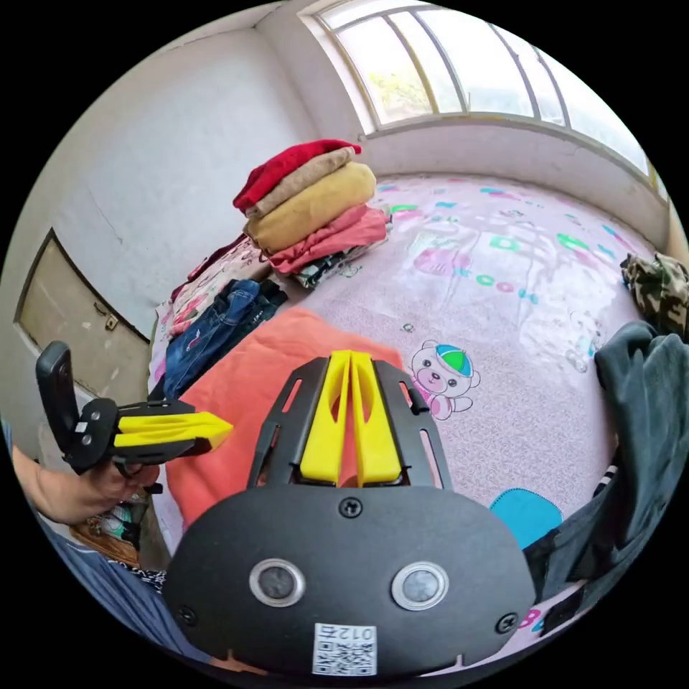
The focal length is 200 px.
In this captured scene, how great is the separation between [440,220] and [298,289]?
0.626 m

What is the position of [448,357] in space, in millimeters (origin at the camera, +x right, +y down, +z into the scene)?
(183, 11, 335)

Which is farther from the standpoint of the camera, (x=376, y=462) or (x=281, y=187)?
(x=281, y=187)

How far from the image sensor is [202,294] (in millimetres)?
953

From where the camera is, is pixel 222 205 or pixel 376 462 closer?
pixel 376 462

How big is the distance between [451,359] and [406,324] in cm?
12.3

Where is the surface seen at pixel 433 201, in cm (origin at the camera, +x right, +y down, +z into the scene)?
(45.4, -78.0, 81.8)

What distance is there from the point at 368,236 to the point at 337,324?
12.72 inches

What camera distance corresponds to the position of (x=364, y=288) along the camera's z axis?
0.524m

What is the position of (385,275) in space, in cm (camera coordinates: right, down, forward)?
(10.9, -20.9, 53.0)

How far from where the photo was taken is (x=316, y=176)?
45.9 centimetres

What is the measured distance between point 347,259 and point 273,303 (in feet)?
0.906

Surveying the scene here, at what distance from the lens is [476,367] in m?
0.305

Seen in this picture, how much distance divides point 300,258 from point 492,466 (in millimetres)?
644

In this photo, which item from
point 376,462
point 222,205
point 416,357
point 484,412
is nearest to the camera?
point 376,462

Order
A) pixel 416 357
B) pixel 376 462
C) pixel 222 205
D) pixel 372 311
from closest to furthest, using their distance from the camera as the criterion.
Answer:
1. pixel 376 462
2. pixel 416 357
3. pixel 372 311
4. pixel 222 205

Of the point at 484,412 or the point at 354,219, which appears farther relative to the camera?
the point at 354,219

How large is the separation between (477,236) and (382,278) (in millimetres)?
389

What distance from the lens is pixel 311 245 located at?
544mm

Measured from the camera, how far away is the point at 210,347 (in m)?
0.480

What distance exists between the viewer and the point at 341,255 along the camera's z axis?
588 mm

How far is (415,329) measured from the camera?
393 mm

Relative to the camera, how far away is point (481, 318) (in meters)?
0.356
